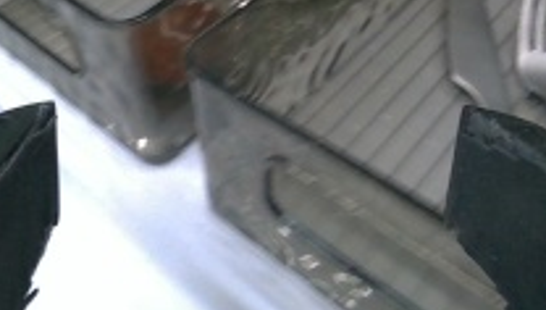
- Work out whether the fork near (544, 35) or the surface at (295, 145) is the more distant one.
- The fork near (544, 35).
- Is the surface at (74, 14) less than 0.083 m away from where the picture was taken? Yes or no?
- No.
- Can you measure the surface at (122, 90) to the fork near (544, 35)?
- About 0.201 m.
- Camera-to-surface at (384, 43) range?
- About 0.276 m.
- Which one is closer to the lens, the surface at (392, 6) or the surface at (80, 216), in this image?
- The surface at (80, 216).
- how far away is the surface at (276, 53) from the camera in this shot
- About 0.212 m.
